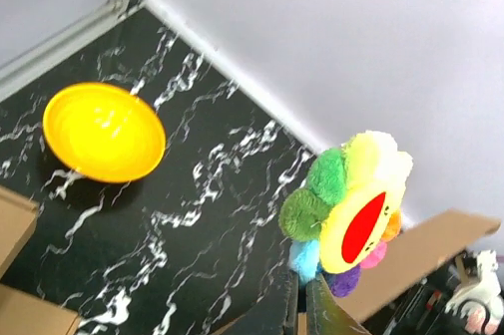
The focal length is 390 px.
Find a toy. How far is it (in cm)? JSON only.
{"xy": [339, 219], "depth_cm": 12.8}
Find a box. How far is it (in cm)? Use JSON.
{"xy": [24, 321], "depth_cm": 32.9}
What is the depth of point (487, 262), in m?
0.418
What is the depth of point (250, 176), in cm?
60.9
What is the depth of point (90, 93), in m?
0.451
